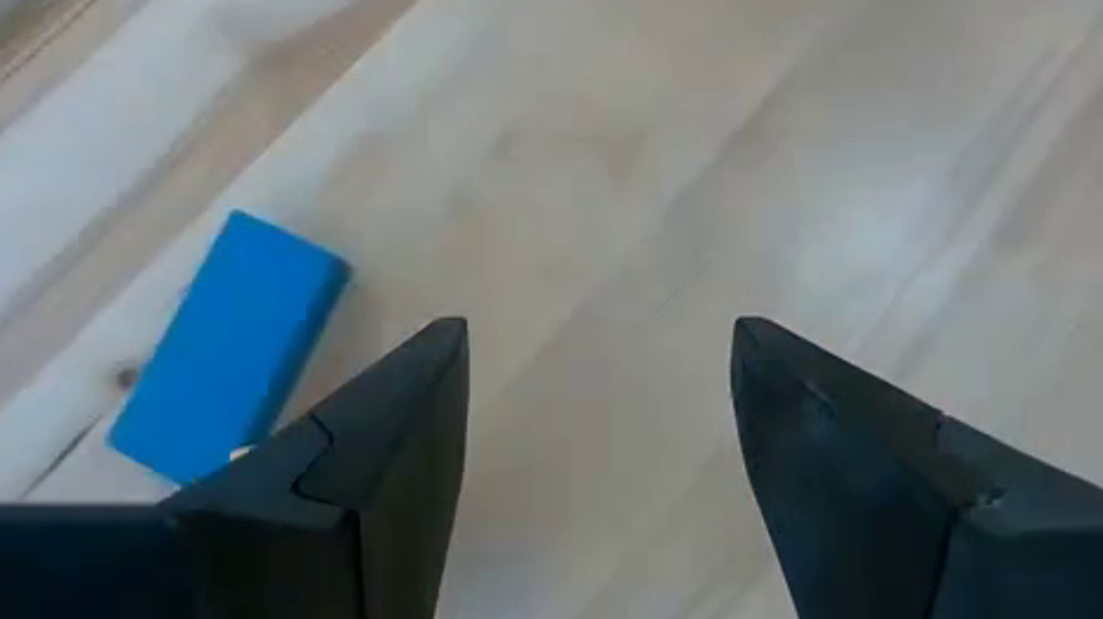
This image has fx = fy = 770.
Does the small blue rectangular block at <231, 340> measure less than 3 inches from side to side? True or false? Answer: True.
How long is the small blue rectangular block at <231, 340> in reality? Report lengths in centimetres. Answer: 6.1 centimetres, roughly.
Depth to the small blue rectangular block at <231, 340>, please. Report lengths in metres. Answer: I'd estimate 0.177 metres.
